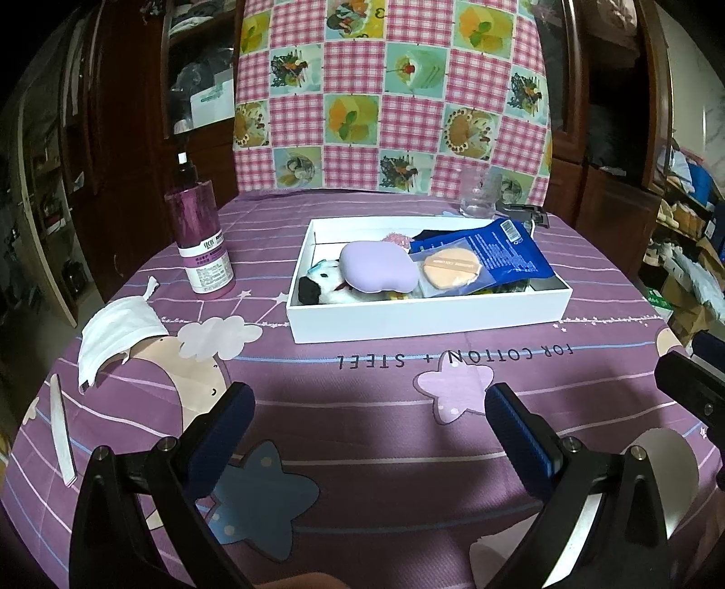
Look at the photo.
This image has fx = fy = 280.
pixel <366, 123> depth value = 49.0 cm.
depth reading for pixel <565, 233> = 45.2 cm.
camera proximity pixel <493, 382> vs pixel <323, 210> = Pixel <493, 382>.
pixel <529, 187> camera depth = 54.0 cm.
